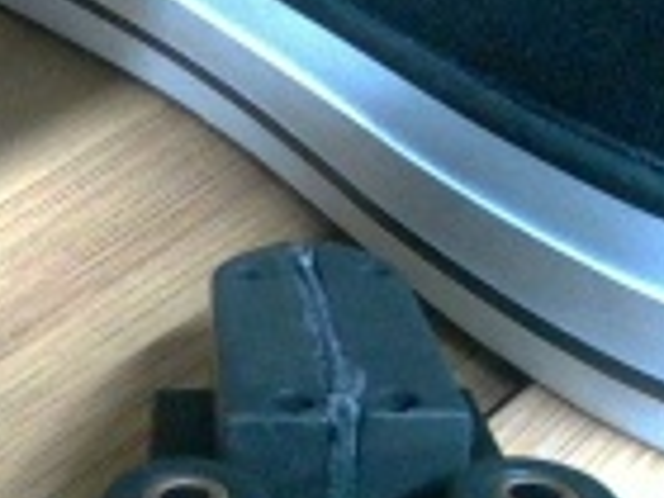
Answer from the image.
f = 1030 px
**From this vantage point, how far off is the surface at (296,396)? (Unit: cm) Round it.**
8

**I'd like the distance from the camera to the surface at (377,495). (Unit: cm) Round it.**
8

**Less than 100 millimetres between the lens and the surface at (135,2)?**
no

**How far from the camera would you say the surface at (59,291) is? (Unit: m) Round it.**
0.12

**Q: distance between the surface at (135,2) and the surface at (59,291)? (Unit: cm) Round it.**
4

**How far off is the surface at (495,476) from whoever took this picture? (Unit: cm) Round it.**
7

